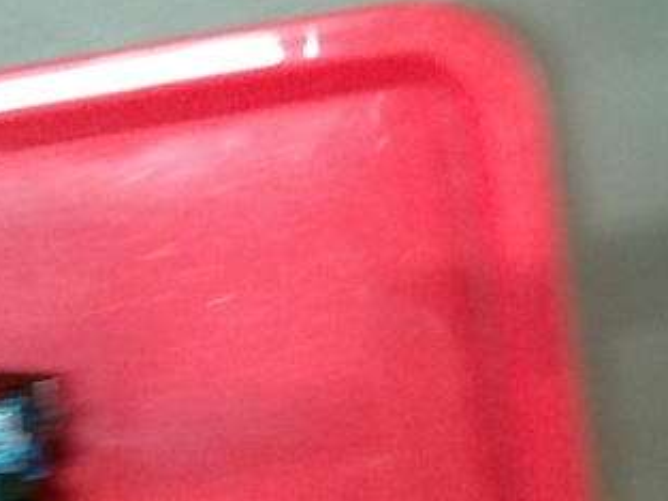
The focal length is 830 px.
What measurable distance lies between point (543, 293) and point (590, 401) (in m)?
0.061

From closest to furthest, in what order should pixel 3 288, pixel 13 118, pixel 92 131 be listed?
pixel 13 118, pixel 92 131, pixel 3 288

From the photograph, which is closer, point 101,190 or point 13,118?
point 13,118

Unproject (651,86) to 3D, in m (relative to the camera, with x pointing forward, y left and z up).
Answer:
(0.261, -0.103, 0.054)

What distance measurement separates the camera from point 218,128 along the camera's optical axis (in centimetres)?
28.3

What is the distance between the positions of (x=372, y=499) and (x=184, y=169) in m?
0.138

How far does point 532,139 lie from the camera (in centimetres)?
24.2

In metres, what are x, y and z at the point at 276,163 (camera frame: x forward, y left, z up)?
(0.283, 0.018, 0.029)

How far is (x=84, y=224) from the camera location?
0.298 metres

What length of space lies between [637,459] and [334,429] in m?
0.114

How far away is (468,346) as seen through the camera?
289 millimetres

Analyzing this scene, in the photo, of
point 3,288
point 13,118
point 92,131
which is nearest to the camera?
point 13,118

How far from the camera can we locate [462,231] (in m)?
0.279

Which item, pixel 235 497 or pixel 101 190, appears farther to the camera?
pixel 235 497

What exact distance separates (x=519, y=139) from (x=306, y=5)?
81 millimetres

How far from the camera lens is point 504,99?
9.40 inches

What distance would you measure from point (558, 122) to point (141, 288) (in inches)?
6.04

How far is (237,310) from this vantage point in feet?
0.977

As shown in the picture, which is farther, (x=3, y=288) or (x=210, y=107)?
(x=3, y=288)

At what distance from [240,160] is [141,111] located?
0.109ft

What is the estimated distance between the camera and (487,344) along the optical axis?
28.8cm

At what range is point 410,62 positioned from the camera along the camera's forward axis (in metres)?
0.247

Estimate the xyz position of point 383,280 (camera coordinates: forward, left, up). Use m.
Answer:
(0.288, -0.018, -0.010)
